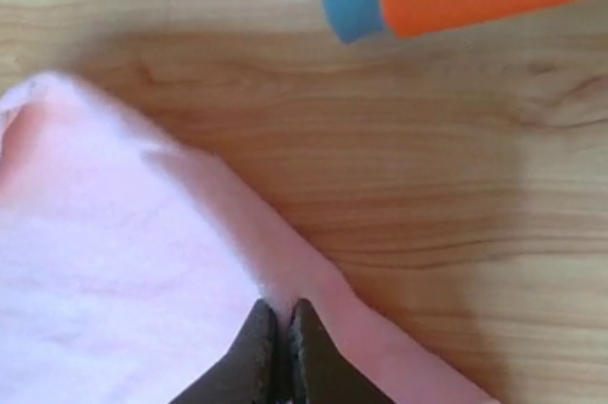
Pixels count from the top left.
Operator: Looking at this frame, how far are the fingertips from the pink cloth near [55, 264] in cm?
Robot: 17.7
